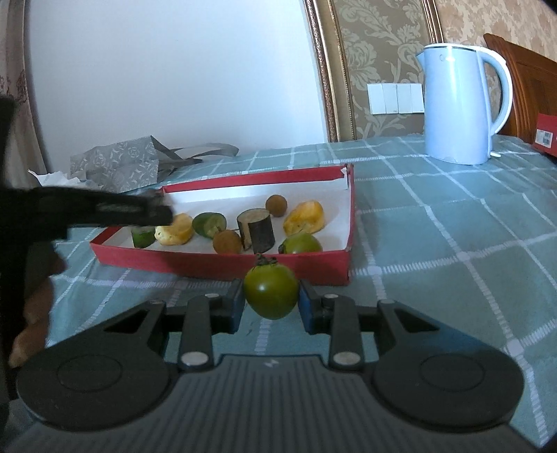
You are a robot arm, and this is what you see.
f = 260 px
Does the dark cylinder located at [257, 230] appear closer to the camera than the green tomato located at [271, 291] in this picture? no
How far are the red tray located at [223, 267] and the worktop located at [453, 244] from each other? (in millimetres) Leave out the unit. 222
Could you check if the worktop located at [453, 244] is closer to the camera than 400 millimetres? yes
Any idea how far the dark cylinder located at [257, 230] is from the surface at [200, 293]? (in millimetres) Leave out the unit. 81
Estimate how far from the lens the red tray located at [223, 267] is. (in millimetres) Leave out the unit. 220
Need the closer of the surface at [200, 293] and the surface at [305, 154] to the camera. surface at [200, 293]
Which one's nearer, the surface at [229, 84] or the surface at [407, 266]? surface at [407, 266]
How far does the surface at [310, 336] lie from the point of view of this shot? (in millimetres) Leave out the unit. 165
